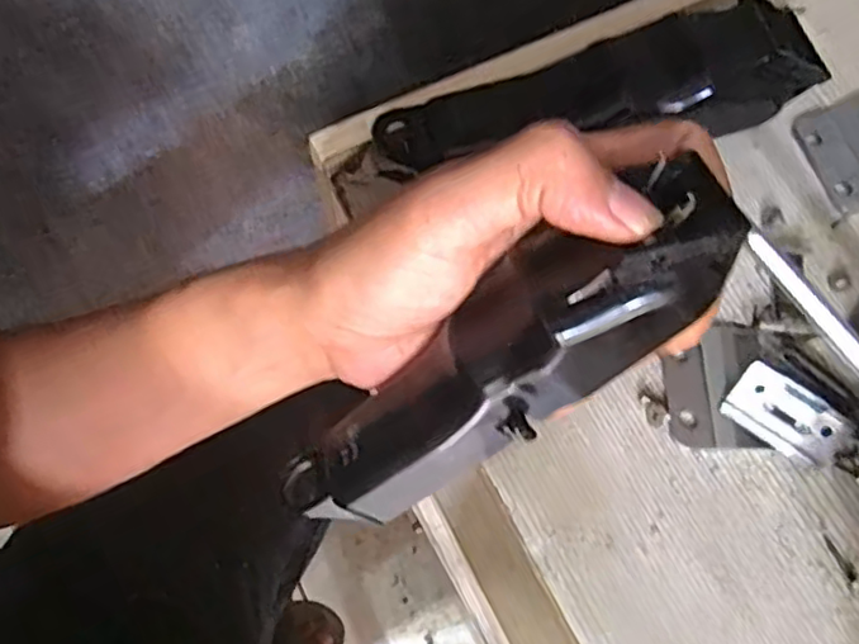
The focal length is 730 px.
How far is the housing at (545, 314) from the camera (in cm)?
22.5
